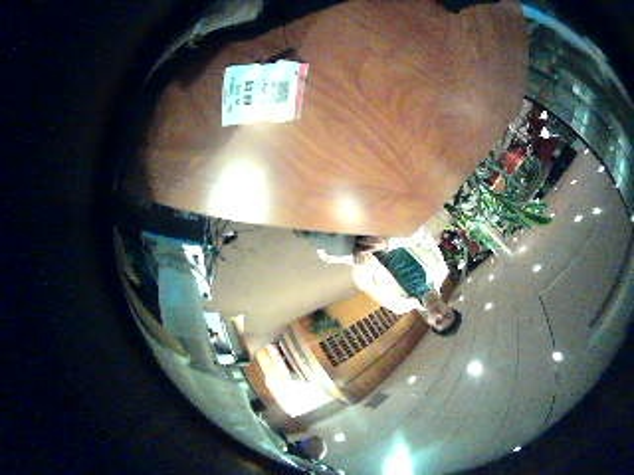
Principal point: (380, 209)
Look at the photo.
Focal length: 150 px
Prompt: what's the real distance pixel (466, 329) to pixel (321, 165)
Answer in millimeters. Roughly is fine.
Response: 5922 millimeters

Prompt: Compute the depth of pixel (321, 165) in camera coordinates. Answer in millimeters. Roughly is fine.
Response: 119 millimeters

Prompt: From pixel (407, 123), how far is pixel (282, 206) (millimeters)? Roughly is fine.
Response: 147 millimeters

Prompt: what depth is pixel (282, 206) at
Answer in millimeters. Roughly is fine.
Response: 121 millimeters

